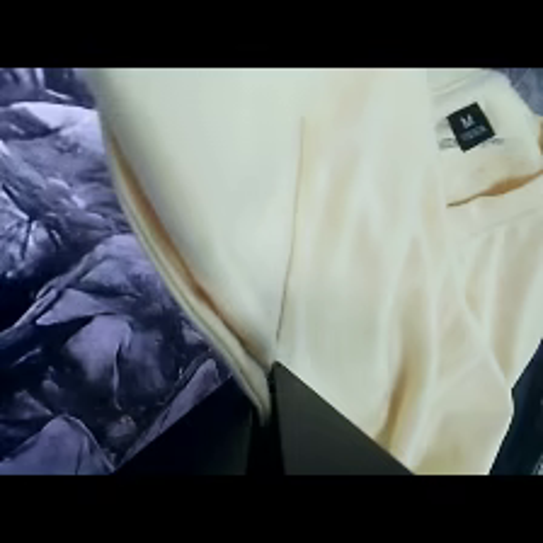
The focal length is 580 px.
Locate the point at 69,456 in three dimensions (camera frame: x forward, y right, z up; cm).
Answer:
(19.1, -6.1, -5.8)

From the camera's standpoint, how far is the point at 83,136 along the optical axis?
15.9cm

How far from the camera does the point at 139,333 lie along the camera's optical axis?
197mm

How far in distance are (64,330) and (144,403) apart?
0.157ft

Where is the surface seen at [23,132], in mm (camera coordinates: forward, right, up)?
(147, -58, 38)

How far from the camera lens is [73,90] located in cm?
15.2

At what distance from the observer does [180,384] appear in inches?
8.63

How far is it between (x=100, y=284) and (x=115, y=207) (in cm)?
2.5

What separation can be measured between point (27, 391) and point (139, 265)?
51 mm

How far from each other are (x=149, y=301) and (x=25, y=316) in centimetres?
4.3

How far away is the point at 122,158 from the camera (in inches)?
6.67

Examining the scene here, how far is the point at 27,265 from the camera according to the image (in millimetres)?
160

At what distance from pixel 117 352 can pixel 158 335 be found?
0.055 feet

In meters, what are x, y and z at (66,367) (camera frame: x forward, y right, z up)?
(0.180, -0.058, -0.026)

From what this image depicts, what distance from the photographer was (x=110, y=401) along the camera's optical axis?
19.7 centimetres

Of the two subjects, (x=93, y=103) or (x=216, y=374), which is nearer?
(x=93, y=103)

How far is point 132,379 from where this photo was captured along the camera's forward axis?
0.201 m

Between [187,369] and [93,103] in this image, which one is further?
[187,369]

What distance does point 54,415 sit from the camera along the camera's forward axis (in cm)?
18.2

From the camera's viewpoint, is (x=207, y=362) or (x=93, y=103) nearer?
(x=93, y=103)

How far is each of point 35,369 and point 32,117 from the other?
0.073 m
